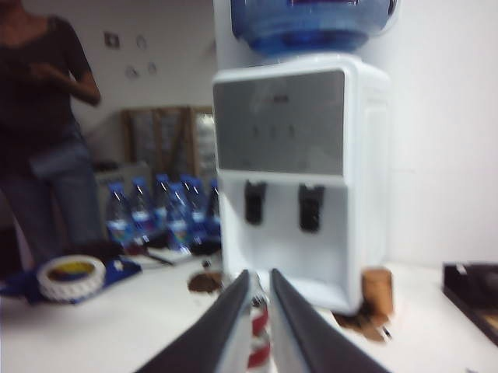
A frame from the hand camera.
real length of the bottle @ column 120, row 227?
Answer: Approx. 6.5 in.
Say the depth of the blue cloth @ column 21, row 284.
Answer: Approx. 28.2 in.
